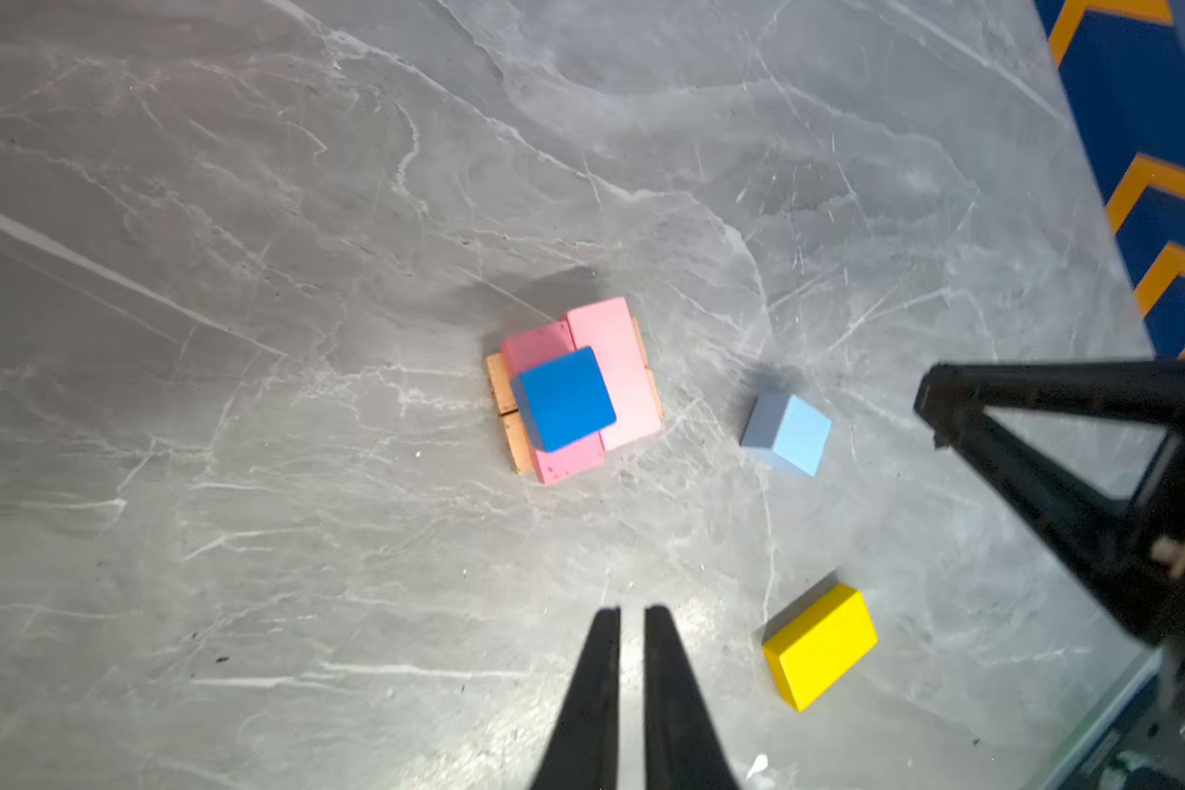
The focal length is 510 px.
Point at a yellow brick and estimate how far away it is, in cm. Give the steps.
Pixel: (820, 644)
Edge pixels: (776, 683), (867, 609)
Span in the image = √((867 − 776)² + (683 − 609)²) = 117 px
Real span ≈ 6.4 cm
Distance from the camera = focal length × real span ÷ span in the image = 510 × 6.4 ÷ 117 = 27.9 cm
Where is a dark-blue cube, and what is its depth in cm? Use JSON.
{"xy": [562, 398], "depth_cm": 18.9}
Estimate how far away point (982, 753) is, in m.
0.319
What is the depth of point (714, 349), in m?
0.284
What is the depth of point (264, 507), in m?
0.201
